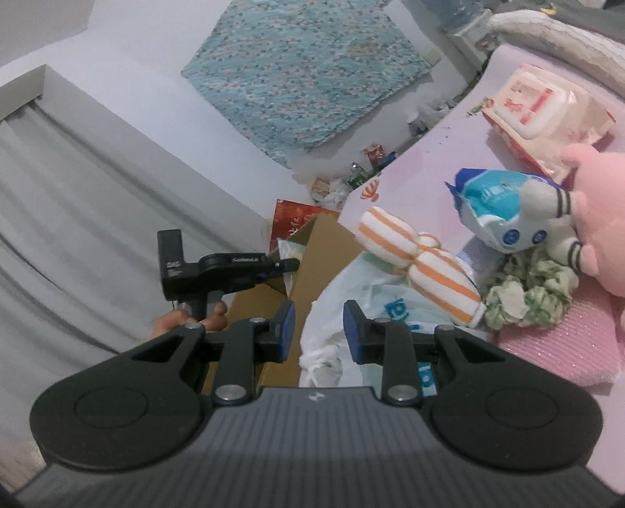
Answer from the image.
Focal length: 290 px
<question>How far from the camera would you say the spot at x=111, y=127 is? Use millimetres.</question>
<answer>1454</answer>
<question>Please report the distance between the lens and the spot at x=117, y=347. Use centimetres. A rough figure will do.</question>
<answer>118</answer>
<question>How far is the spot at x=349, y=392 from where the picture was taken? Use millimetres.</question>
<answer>59</answer>
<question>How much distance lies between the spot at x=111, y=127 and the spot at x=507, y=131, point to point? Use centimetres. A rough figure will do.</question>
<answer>206</answer>
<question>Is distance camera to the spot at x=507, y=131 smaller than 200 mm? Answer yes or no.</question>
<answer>no</answer>
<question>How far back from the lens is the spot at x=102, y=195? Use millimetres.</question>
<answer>1444</answer>
